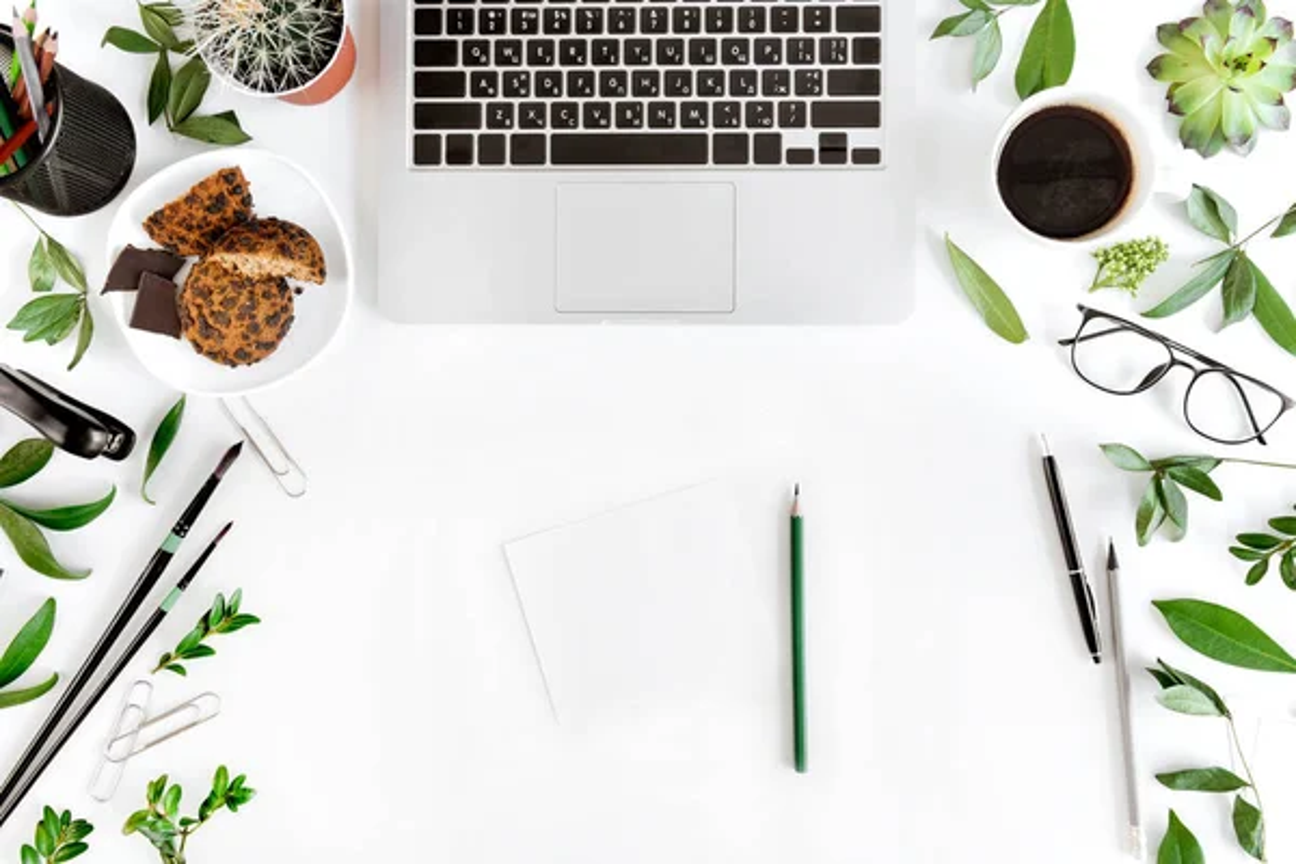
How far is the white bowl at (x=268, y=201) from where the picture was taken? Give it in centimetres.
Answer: 67.6 cm.
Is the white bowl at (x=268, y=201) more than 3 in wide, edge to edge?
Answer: Yes.
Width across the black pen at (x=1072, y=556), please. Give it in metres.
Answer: 0.009 m.
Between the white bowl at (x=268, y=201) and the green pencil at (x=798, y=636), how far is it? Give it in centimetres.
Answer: 40.3 cm.
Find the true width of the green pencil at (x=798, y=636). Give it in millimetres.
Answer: 6 mm.
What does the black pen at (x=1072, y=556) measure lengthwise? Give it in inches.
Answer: 5.4 in.
